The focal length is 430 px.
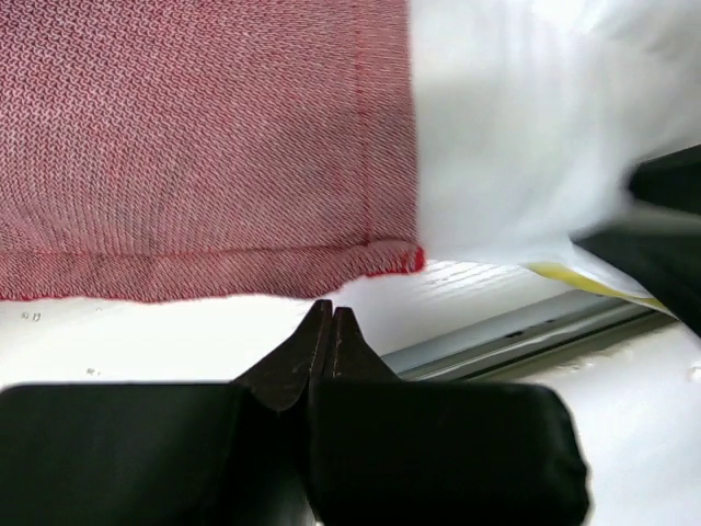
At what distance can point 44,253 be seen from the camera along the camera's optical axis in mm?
160

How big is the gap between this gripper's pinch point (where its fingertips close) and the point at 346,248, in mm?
25

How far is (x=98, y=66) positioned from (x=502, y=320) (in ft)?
0.77

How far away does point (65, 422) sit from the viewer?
0.03 meters

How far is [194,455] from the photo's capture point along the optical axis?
32 millimetres

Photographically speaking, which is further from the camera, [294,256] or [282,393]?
[294,256]

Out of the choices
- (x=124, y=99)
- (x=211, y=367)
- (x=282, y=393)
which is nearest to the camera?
(x=282, y=393)

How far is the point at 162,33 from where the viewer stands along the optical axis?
13.7cm

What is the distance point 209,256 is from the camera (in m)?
0.16

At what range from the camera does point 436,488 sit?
1.16 inches

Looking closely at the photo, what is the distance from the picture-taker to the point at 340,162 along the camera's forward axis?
15.1 cm

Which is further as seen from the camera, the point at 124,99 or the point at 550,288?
the point at 550,288

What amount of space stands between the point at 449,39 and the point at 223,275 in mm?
116

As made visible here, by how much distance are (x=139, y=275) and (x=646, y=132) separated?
0.21m

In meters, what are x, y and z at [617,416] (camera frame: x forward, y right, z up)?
(0.289, 0.181, -0.102)

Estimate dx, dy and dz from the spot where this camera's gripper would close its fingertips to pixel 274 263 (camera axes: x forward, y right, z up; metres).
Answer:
(0.009, -0.022, 0.018)

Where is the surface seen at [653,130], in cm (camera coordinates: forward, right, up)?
(17.1, 12.2, 5.5)

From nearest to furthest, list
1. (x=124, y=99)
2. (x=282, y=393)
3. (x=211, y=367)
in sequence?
(x=282, y=393)
(x=124, y=99)
(x=211, y=367)

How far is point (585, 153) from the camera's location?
167mm

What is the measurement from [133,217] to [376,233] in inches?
3.38

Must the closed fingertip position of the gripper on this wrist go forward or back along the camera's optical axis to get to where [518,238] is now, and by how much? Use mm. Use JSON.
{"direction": "forward", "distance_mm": 30}

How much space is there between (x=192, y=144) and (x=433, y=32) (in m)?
0.09

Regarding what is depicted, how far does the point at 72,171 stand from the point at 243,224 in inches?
2.27

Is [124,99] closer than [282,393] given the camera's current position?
No

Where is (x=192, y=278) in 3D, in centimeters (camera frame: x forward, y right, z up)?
(16.0, -5.9, -0.4)

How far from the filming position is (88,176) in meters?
0.14

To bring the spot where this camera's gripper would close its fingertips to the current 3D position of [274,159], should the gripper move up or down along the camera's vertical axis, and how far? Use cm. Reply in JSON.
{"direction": "up", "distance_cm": 5.4}
